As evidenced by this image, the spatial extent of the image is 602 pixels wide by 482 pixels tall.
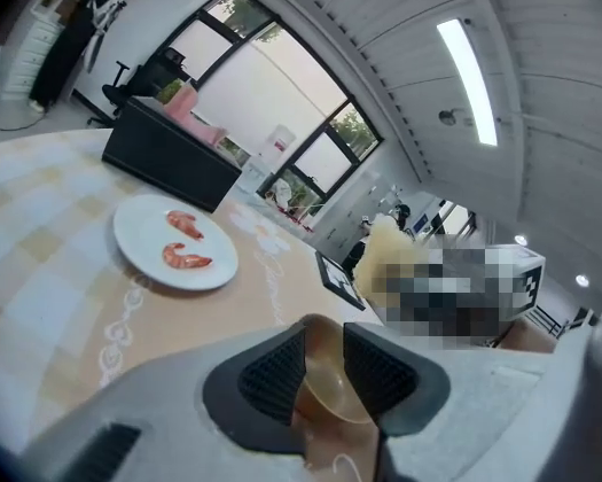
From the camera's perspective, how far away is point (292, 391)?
83 mm

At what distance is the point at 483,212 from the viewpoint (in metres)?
1.79

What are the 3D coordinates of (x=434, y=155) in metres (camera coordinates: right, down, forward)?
(2.230, -1.484, 2.252)

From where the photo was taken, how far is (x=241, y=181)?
2.01 meters

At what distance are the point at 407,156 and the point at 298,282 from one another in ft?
11.16

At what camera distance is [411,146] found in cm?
241.5

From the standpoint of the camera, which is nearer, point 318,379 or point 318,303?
point 318,379

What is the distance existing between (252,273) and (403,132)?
3.23 m

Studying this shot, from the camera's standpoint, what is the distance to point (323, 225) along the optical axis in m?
2.68

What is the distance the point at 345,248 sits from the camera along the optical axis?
2715mm

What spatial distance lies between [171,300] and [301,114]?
279.5 centimetres

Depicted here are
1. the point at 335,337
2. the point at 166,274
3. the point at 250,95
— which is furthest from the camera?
the point at 250,95

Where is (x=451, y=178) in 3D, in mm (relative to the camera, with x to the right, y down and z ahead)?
(2665, -1141, 2319)

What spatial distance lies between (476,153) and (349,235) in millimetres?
2231

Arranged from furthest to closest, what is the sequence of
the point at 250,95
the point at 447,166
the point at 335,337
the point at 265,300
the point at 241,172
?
the point at 447,166
the point at 250,95
the point at 241,172
the point at 265,300
the point at 335,337

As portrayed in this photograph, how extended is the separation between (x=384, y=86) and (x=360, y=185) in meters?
1.58

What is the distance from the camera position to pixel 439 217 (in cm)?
333.0

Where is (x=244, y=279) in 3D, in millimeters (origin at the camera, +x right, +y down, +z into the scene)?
(-78, 52, 235)

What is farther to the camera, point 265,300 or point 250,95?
point 250,95

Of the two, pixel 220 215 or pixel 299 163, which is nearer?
pixel 220 215

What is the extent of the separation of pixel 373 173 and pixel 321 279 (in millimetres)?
2512

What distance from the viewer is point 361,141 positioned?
2587 millimetres

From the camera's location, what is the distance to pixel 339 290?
1.414 feet
